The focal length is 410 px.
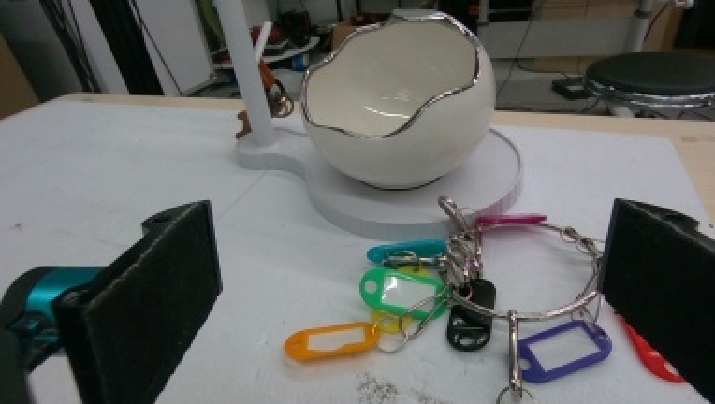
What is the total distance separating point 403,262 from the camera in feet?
0.788

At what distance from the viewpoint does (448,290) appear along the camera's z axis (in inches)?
8.51

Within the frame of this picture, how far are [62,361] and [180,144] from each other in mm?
265

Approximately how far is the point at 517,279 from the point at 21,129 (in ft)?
2.058

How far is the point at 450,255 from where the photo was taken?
0.235 metres

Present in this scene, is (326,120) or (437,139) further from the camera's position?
(326,120)

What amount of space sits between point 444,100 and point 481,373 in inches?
5.66

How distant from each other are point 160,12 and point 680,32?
2.688 m

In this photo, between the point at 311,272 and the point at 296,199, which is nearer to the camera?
the point at 311,272

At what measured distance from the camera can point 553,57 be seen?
2114 millimetres

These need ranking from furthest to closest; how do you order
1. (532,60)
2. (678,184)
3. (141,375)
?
(532,60) > (678,184) > (141,375)

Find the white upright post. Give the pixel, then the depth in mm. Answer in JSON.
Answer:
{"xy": [249, 60], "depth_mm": 340}

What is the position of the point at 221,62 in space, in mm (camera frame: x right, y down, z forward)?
(-898, -925, 2701)

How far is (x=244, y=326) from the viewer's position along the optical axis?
224 millimetres

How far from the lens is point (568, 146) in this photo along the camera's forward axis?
344 millimetres

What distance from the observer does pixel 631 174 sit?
301 mm

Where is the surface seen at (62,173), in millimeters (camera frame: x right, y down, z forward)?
(-295, -29, 410)

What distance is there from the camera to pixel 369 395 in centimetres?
18.3
